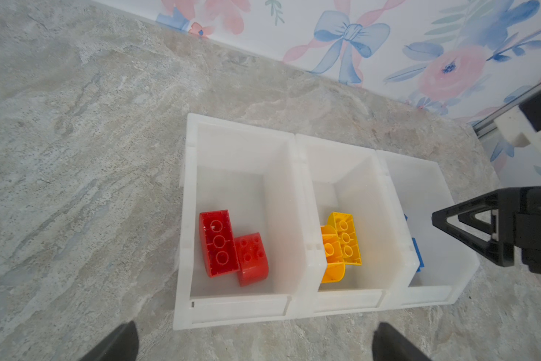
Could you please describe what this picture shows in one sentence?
A white container with three compartments holding red, yellow and blue toy bricks sits on a grey, stone-patterned surface, with a floral pattern behind it and a black mechanical part at the right.
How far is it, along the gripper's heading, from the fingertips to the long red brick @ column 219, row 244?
To be level with the long red brick @ column 219, row 244, the gripper must still advance 15.5 centimetres.
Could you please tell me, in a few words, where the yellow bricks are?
In the middle white compartment
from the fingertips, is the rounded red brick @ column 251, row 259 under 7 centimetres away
no
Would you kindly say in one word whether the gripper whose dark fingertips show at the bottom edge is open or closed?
Open
